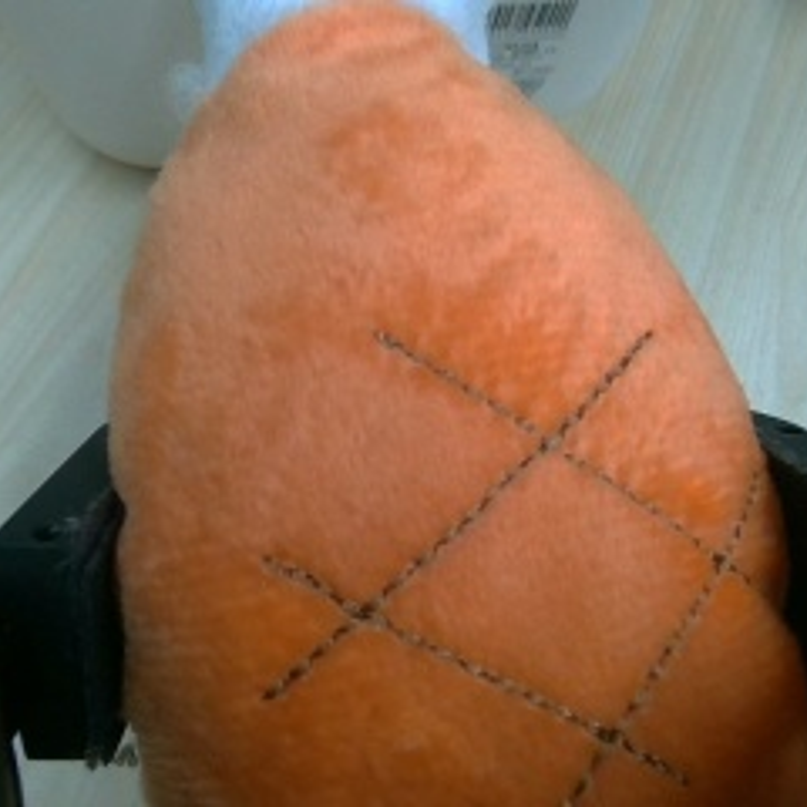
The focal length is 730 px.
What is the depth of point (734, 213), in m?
0.234
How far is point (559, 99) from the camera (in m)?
0.208
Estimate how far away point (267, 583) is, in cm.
6.3
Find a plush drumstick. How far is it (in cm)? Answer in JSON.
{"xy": [442, 455], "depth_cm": 6.5}
